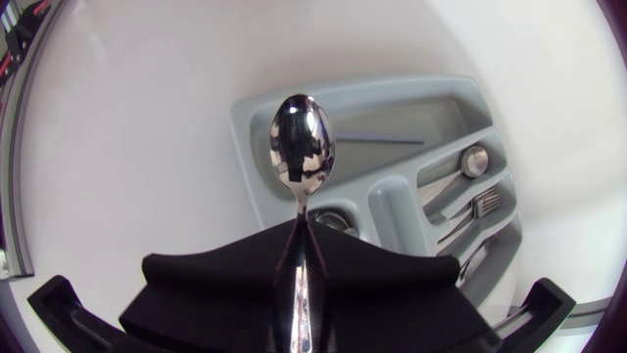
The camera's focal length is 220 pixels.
Question: How far off is the fork at (480, 204) from whoever took this picture in meters?
Answer: 0.248 m.

Question: Which is closer: the thin dark bar at (382, 139), the drawer tray at (250, 112)?
Answer: The drawer tray.

Question: For this image, is the spoon at (302, 147) less than 0.064 m away from the camera?
Answer: Nope.

Question: Does the camera see the spot at (203, 163) from a shorter distance than the spot at (399, 39)?
Answer: Yep.

Question: Need depth of the spot at (237, 192) from the camera. In meters, please.
Answer: 0.172 m.

Question: Distance from camera: which is greater, the spot at (418, 91) or the spot at (207, 235)?
Answer: The spot at (418, 91).

